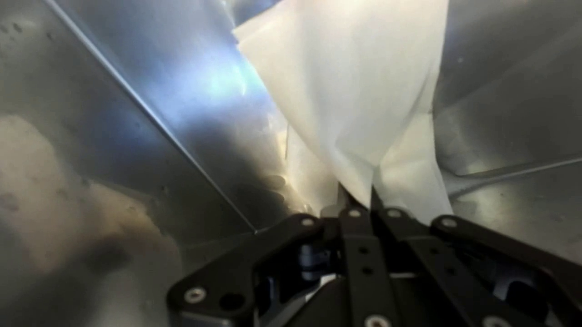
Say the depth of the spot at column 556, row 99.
About 0.152 m.
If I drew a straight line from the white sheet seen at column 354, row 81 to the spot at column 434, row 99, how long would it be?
About 0.045 m.
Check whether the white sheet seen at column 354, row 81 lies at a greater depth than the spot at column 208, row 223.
No.
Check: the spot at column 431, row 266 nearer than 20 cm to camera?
Yes.
